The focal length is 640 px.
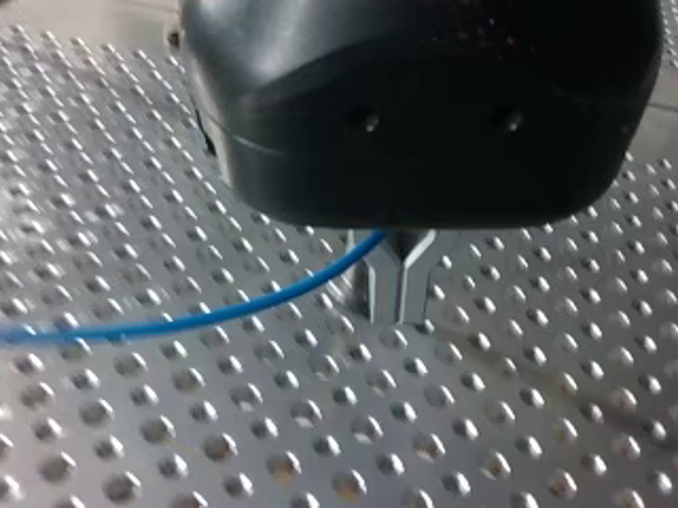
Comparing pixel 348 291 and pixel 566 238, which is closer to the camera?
pixel 348 291

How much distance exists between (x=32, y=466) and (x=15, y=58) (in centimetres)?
27.0

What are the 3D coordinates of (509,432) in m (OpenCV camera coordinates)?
(0.054, 0.057, 0.204)

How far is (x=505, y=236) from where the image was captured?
28.0cm

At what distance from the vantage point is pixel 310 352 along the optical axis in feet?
0.728

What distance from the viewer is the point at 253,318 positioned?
0.232m

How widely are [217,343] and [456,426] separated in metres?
0.085

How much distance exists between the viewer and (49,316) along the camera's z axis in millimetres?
226

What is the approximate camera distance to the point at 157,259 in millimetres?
252

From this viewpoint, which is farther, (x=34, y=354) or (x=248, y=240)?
(x=248, y=240)

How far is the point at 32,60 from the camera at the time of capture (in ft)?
1.212

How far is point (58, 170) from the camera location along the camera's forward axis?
291mm

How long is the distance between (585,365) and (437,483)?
77 millimetres

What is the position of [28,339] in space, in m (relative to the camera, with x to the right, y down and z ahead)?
(-0.104, 0.029, 0.217)

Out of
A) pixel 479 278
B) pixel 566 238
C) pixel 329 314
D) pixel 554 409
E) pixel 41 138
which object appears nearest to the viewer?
pixel 554 409

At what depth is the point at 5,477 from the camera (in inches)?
7.06

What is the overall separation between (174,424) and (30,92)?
228mm
